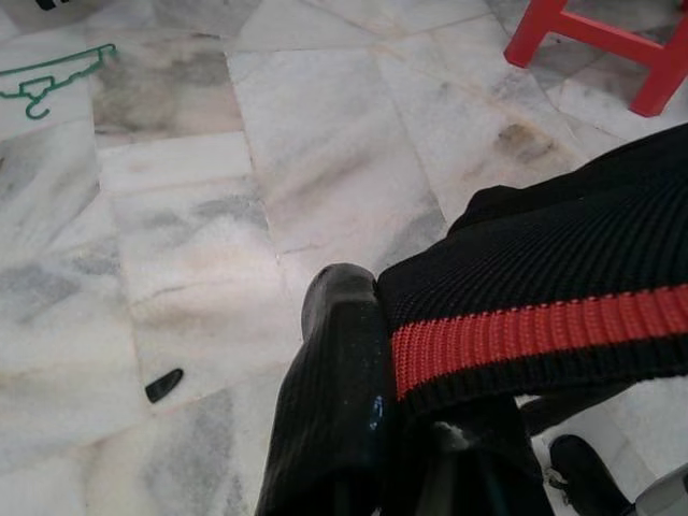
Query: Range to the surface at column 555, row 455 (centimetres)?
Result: 65.6
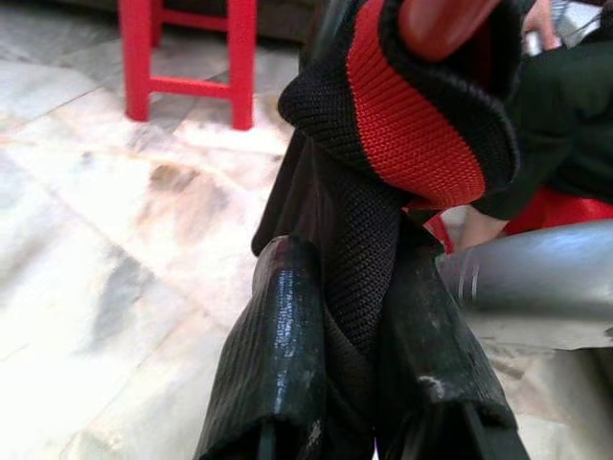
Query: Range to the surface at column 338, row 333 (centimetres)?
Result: 6.5
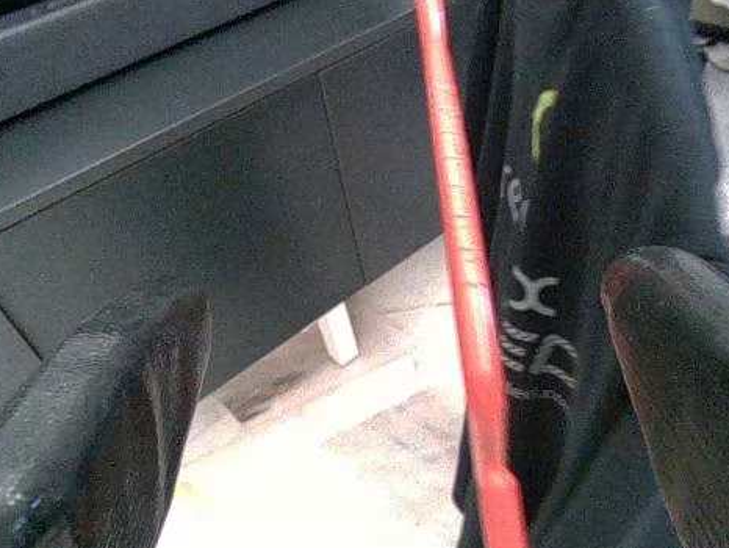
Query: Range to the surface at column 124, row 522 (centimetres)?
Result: 6.6
